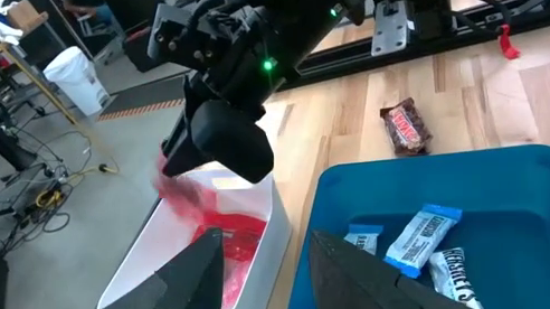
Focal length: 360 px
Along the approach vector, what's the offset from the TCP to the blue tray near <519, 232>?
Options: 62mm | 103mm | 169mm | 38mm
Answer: 169mm
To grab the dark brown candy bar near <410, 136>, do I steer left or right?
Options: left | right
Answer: right
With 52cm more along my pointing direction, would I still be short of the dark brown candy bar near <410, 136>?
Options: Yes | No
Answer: No
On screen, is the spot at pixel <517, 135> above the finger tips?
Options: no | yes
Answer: yes
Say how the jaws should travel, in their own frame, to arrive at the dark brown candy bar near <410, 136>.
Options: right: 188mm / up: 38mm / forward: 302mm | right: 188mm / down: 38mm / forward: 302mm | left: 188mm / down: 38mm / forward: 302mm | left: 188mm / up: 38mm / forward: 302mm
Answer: right: 188mm / down: 38mm / forward: 302mm
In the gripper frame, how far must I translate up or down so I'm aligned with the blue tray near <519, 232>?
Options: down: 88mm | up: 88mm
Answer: down: 88mm
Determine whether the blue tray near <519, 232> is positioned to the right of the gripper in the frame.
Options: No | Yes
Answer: Yes
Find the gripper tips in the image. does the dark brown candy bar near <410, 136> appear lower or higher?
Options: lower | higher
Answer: higher
